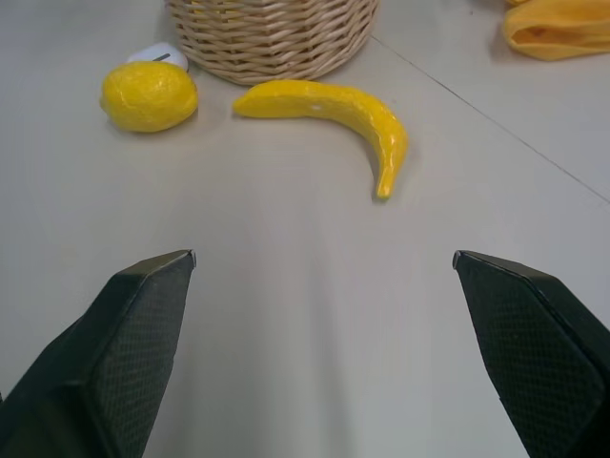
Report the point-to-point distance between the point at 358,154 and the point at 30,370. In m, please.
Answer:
around 0.271 m
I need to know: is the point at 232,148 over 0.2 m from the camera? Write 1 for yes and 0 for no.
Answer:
1
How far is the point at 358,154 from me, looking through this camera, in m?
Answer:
around 0.300 m
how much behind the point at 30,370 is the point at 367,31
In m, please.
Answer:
around 0.291 m
